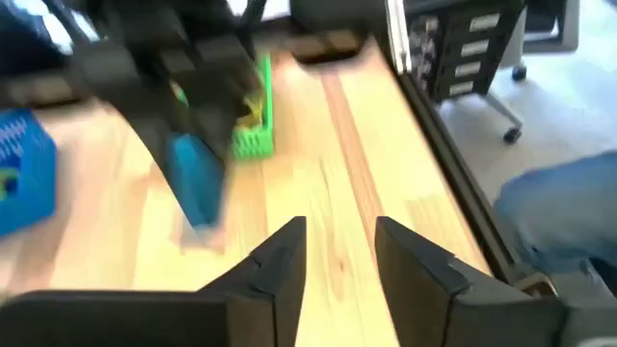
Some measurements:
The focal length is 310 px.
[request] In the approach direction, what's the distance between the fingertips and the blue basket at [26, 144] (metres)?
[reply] 0.256 metres.
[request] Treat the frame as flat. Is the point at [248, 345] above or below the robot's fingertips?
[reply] Below.
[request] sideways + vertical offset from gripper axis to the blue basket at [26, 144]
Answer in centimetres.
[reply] Left: 34.5 centimetres, down: 3.3 centimetres.
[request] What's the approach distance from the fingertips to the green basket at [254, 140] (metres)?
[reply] 0.232 metres.
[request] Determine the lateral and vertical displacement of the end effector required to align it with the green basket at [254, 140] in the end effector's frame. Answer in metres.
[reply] Left: 0.073 metres, down: 0.023 metres.
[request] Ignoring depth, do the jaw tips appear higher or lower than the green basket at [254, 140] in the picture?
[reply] Lower.
